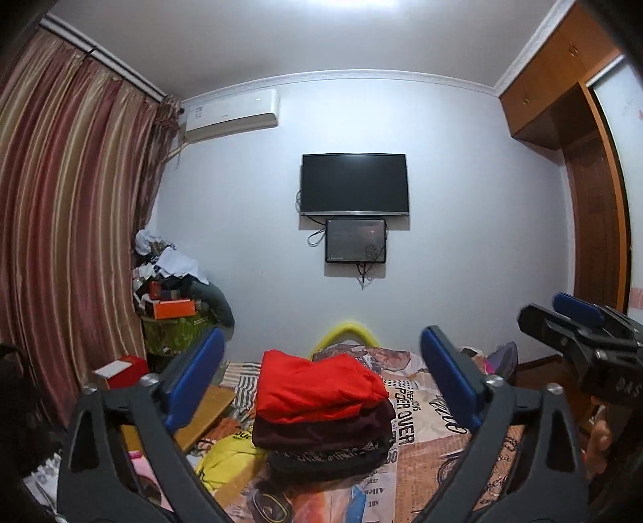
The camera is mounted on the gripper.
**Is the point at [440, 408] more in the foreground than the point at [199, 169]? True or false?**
True

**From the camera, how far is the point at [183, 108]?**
Approximately 1.56m

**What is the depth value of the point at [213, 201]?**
Approximately 1.61m

